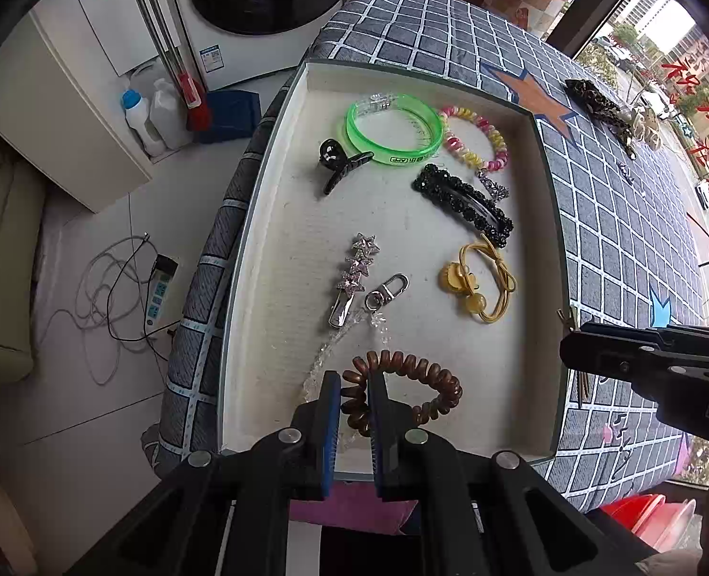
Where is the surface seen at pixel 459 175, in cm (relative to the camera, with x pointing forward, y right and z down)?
(20.5, 8.1, -8.8)

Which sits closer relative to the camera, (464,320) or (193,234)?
(464,320)

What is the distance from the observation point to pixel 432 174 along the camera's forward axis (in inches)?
7.79

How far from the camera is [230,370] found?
0.14m

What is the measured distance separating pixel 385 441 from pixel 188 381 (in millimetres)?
136

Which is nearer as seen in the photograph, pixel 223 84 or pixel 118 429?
pixel 118 429

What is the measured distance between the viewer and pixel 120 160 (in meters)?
0.63

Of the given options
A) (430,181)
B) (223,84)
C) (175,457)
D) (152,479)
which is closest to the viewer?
(175,457)

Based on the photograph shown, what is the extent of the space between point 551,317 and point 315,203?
0.18m

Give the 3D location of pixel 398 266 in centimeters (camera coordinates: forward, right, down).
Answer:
(18.4, 2.7, -1.3)

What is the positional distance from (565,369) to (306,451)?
173 millimetres

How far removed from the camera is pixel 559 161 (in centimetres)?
24.3

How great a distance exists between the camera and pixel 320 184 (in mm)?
192

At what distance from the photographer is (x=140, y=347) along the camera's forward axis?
2.188 ft

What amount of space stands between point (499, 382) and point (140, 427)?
91.6 centimetres

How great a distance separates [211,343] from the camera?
0.16m

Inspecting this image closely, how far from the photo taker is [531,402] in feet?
0.56

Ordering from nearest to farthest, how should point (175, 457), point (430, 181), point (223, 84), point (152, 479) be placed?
point (175, 457) < point (430, 181) < point (152, 479) < point (223, 84)

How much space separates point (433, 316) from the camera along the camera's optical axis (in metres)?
0.18

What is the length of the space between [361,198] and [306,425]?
151mm

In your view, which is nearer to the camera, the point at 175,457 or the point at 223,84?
the point at 175,457

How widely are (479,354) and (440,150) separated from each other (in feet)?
0.51

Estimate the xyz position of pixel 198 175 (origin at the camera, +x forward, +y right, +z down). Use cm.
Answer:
(81.1, -50.5, -37.1)
